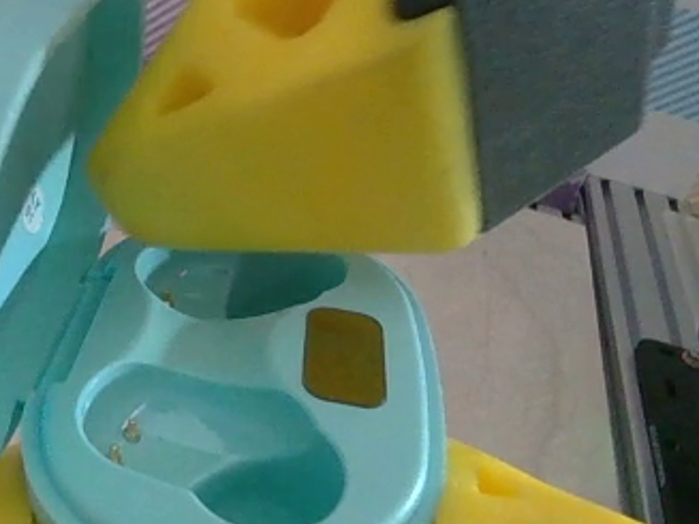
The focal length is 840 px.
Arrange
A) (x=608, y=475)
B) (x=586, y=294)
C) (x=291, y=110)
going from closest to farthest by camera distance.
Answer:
1. (x=291, y=110)
2. (x=608, y=475)
3. (x=586, y=294)

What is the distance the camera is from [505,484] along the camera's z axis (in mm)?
81

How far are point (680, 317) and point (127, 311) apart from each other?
614mm

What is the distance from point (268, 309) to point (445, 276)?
0.513 meters

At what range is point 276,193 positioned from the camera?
3.25 inches

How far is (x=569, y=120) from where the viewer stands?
91 millimetres

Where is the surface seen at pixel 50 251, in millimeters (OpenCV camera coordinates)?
(-36, -1, 97)

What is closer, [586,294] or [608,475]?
[608,475]

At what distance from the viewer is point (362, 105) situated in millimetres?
73

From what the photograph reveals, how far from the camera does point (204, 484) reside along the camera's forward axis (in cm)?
7.5

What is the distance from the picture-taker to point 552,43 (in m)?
0.080

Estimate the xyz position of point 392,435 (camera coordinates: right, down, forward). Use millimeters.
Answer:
(4, 15, 79)

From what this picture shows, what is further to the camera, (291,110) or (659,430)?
(659,430)

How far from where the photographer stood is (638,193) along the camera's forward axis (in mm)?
774

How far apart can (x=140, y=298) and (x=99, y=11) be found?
32 millimetres

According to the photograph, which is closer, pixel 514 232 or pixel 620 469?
pixel 620 469

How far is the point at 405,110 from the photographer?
74 mm

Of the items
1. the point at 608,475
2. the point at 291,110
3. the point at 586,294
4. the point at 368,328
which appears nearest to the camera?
the point at 291,110

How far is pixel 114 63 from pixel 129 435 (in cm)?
4.4

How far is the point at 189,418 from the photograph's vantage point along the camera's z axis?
8.1cm

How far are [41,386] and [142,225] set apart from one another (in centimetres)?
1.9

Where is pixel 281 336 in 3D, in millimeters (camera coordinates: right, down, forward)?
(-7, 8, 89)

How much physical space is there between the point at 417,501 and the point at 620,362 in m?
0.544
